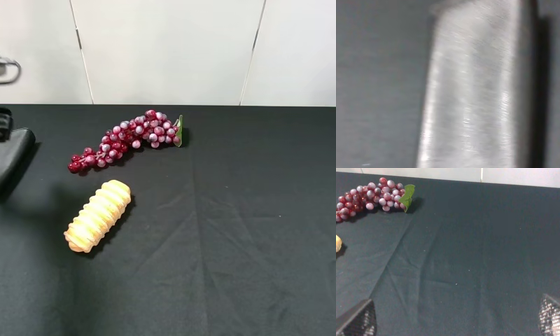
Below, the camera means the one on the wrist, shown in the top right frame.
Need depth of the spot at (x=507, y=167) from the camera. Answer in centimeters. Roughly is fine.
21

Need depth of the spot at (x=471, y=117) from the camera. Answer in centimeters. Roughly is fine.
22

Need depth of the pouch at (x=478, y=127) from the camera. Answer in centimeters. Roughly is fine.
21

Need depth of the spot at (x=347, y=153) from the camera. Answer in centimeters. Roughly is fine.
27

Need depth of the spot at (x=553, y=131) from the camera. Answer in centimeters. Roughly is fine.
24

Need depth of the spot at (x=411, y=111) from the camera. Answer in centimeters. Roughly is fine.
27

